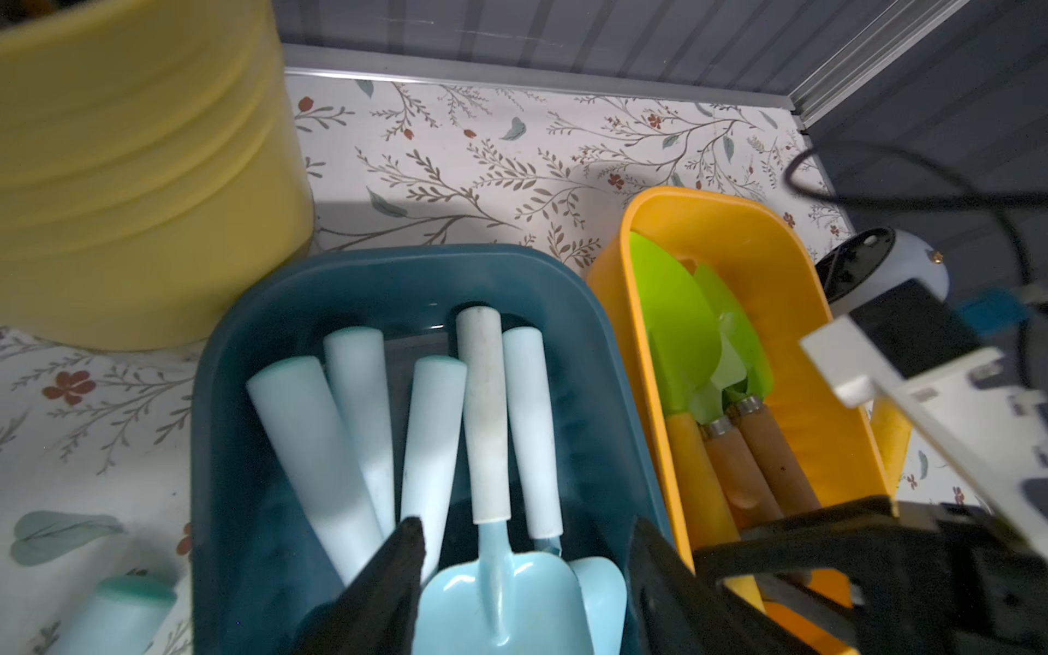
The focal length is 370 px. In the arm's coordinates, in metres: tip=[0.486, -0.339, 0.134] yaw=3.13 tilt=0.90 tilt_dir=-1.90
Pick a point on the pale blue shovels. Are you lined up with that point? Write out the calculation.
Pale blue shovels: pixel (482, 396)
Where the gripper would land, going straight down: (446, 508)
Gap right in the image ≈ 0.008 m
Gap up in the image ≈ 0.048 m
Image right, in the arm's axes = (cos(yaw), sin(yaw)) = (cos(3.13), sin(3.13)) = (-1.000, 0.012)
Image up, in the arm's axes = (-sin(yaw), cos(yaw)) = (-0.012, -1.000)
Move = gap right × image right + gap up × image up = 0.008 × (-1.000, 0.012) + 0.048 × (-0.012, -1.000) = (-0.009, -0.048) m
New position = tip + move = (0.486, -0.339) + (-0.009, -0.048) = (0.477, -0.387) m
Distance to move = √((-0.009)² + (-0.048)²) = 0.049 m
Lined up (within 0.02 m)? 0.049 ≥ 0.02, so no
